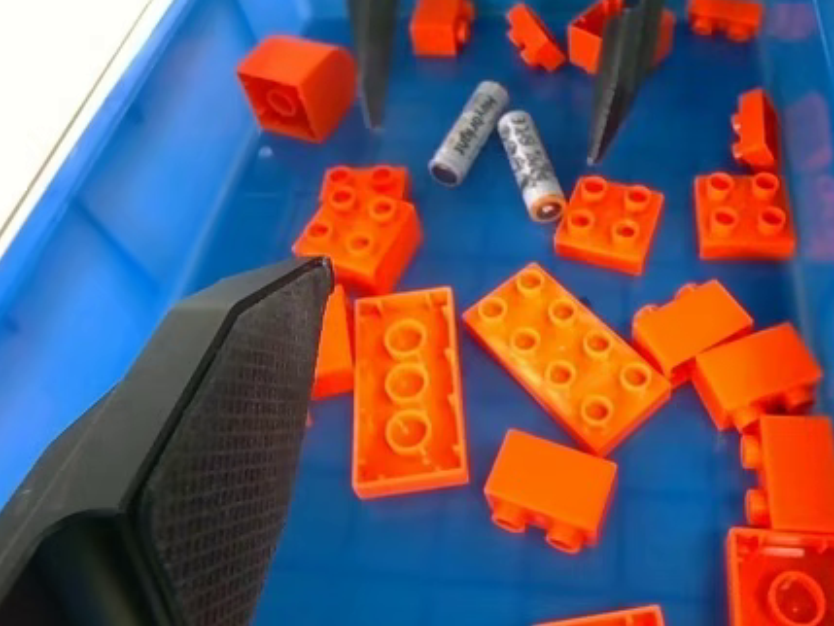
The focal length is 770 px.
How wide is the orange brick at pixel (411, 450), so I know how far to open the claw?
0.029 metres or so.
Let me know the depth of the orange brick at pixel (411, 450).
I'd say 0.200 metres.
